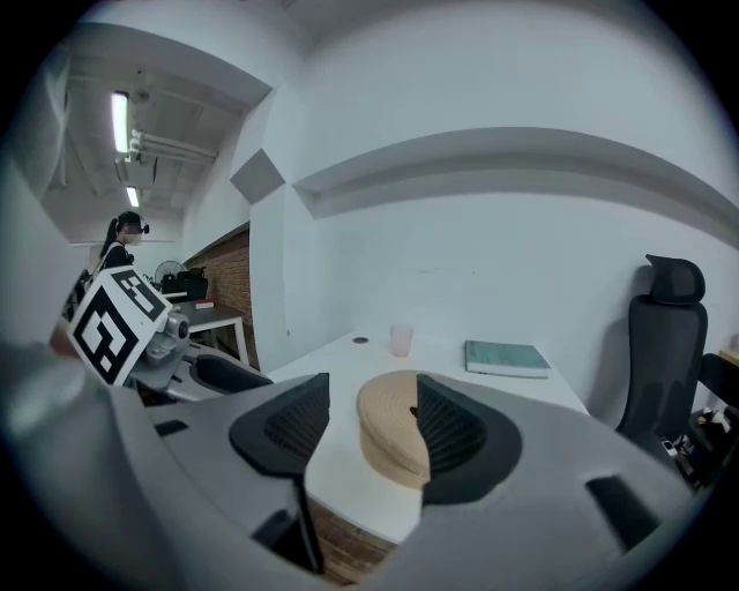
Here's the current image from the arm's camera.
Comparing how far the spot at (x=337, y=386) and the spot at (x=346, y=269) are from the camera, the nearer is the spot at (x=337, y=386).
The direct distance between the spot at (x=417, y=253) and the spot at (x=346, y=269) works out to 13.3in.
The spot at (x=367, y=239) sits 29.4in from the camera.
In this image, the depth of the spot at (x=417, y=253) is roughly 25.5in.
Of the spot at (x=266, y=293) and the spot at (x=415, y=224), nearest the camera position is the spot at (x=415, y=224).
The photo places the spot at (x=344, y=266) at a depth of 32.3in.
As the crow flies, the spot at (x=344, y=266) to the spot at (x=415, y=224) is 14.7in.
